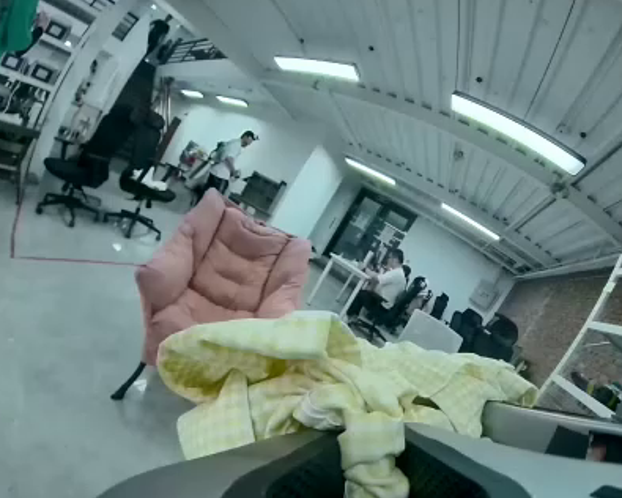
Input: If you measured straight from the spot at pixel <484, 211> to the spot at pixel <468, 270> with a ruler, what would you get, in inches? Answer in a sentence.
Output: As the crow flies, the spot at pixel <484, 211> to the spot at pixel <468, 270> is 47 in.
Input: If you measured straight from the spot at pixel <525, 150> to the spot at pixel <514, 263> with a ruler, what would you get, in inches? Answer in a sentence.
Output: As the crow flies, the spot at pixel <525, 150> to the spot at pixel <514, 263> is 115 in.
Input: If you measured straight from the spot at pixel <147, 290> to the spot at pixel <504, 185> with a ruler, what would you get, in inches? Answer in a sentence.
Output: As the crow flies, the spot at pixel <147, 290> to the spot at pixel <504, 185> is 153 in.
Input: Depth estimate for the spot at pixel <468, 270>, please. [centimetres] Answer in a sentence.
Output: The camera sees the spot at pixel <468, 270> at a depth of 408 cm.
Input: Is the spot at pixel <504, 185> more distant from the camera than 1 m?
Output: Yes.
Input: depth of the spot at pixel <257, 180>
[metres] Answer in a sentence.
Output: From the viewpoint of this photo, the spot at pixel <257, 180> is 4.84 m away.
